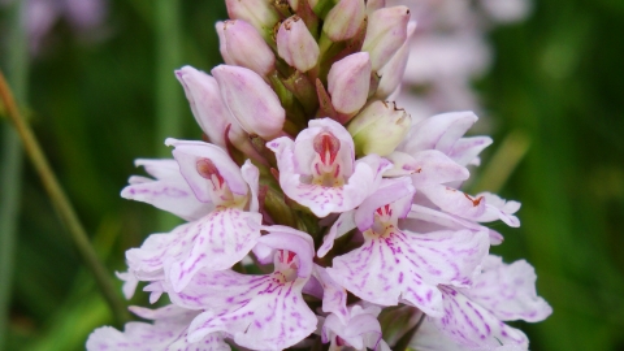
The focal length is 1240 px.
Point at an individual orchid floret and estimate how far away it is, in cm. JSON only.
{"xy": [406, 255], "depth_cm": 10.6}
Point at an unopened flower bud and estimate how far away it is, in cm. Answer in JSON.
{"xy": [206, 103], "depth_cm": 11.4}
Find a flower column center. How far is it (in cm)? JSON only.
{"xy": [326, 161], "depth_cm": 11.0}
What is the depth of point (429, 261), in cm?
10.5
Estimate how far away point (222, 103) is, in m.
0.114
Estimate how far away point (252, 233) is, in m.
0.106
